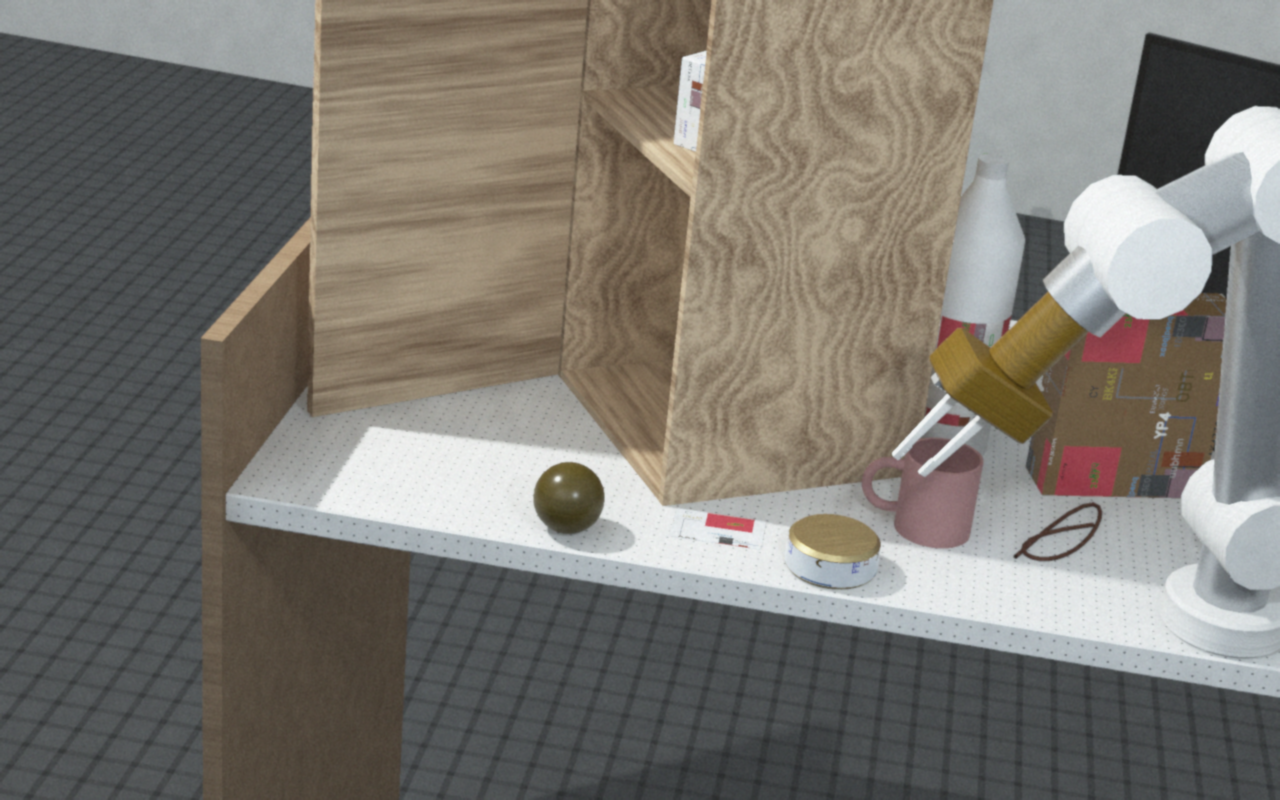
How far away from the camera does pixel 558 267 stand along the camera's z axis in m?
2.160

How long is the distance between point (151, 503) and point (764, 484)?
2.024m

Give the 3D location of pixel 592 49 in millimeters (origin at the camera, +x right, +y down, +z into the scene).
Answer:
(-47, -347, 2061)

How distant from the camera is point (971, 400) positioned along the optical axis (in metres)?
1.672

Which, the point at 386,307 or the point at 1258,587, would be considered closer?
the point at 1258,587

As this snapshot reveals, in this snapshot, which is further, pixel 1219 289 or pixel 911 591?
pixel 1219 289

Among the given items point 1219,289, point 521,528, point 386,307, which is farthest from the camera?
point 1219,289

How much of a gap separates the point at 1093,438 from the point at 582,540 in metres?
0.527

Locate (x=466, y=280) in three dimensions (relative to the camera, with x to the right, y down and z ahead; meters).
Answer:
(-0.176, -0.121, 2.107)

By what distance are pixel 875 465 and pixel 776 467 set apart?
0.104 meters

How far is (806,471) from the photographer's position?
6.677 ft

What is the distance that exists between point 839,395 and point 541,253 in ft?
1.162

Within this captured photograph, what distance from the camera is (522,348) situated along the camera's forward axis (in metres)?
2.181

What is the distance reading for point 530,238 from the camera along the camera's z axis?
212.6cm

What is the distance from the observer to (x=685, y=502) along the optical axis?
6.548 ft

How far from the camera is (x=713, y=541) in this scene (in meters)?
1.934

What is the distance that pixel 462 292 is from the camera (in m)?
2.111
